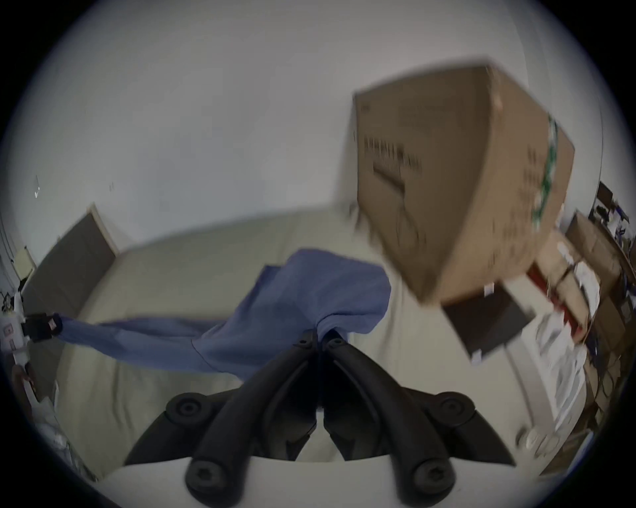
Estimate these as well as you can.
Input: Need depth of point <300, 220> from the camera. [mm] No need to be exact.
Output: 699 mm
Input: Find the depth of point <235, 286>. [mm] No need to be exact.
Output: 454 mm
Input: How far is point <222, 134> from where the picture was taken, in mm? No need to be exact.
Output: 569 mm
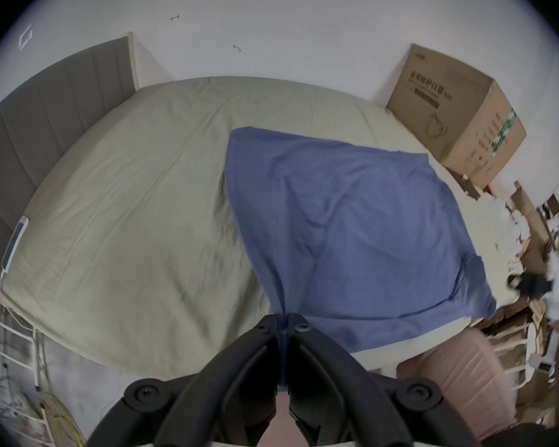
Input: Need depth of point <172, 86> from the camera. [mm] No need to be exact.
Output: 702 mm
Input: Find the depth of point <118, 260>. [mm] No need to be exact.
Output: 217 mm
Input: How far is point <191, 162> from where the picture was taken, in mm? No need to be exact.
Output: 347 mm
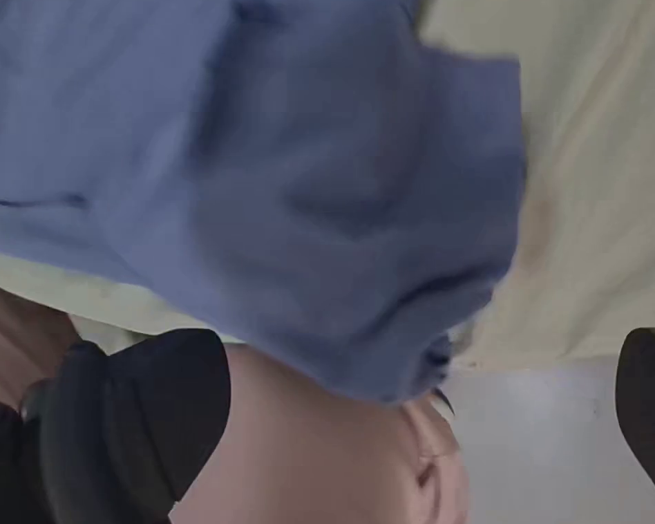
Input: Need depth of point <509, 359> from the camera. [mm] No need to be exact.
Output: 166 mm
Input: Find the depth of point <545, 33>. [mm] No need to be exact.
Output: 138 mm
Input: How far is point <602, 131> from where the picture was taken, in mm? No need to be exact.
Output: 134 mm
